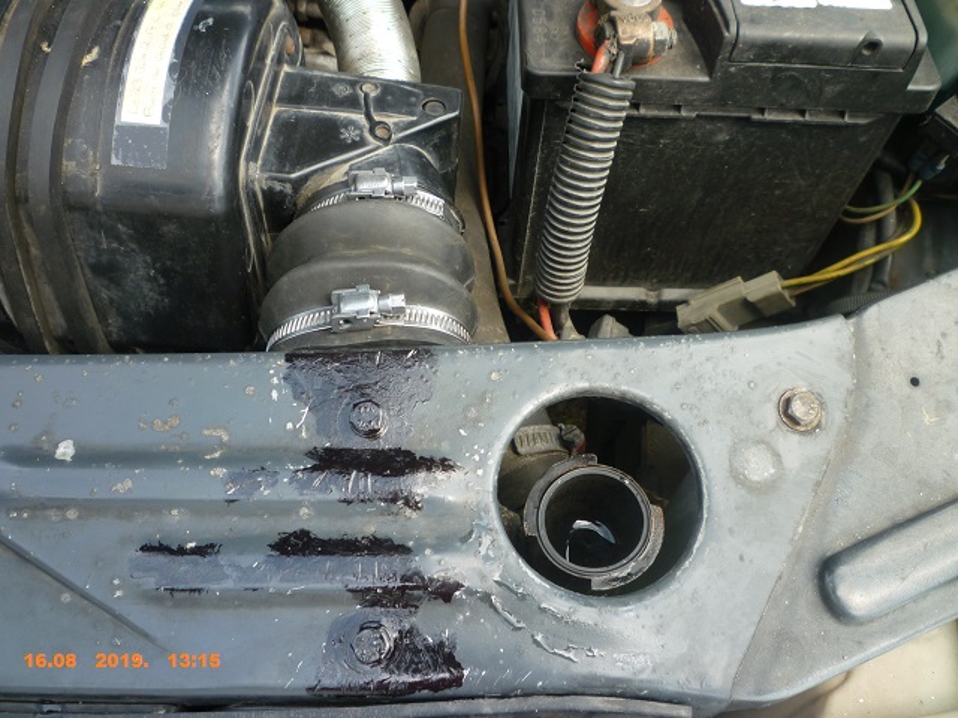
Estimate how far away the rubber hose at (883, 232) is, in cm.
49.0
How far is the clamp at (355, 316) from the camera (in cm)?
35.7
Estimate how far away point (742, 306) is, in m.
0.366
